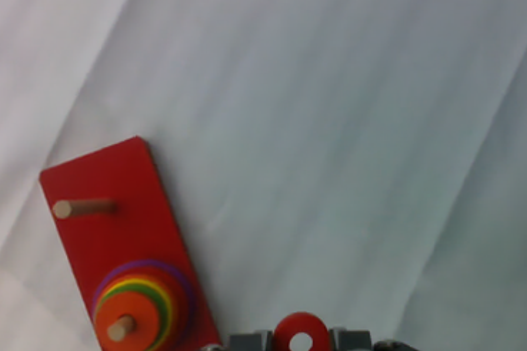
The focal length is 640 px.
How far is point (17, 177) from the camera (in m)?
0.36
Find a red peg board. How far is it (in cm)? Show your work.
Pixel: (124, 236)
Edge pixels: (77, 281), (182, 242)
Span in the image = √((182 - 77)² + (281 - 242)²) = 112 px
Physical span ≈ 5.8 cm
Depth = focal length × physical span / span in the image = 640 × 5.8 / 112 = 33.1 cm
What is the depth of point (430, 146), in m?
0.37
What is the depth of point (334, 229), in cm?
36.2
